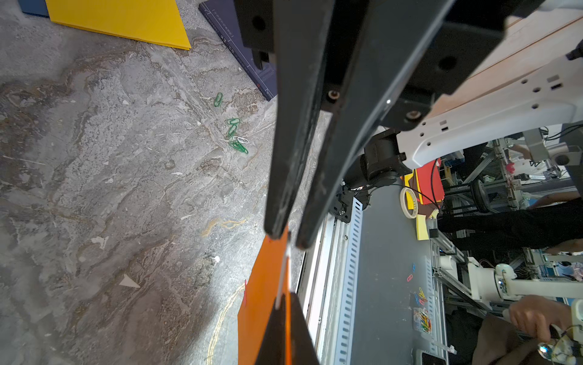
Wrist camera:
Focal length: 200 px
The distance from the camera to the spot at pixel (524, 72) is 257 millimeters.
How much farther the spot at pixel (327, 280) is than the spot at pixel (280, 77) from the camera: 313 millimeters.
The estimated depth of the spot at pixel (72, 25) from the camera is 231 millimeters.
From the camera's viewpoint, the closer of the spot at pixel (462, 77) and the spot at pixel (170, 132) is the spot at pixel (462, 77).
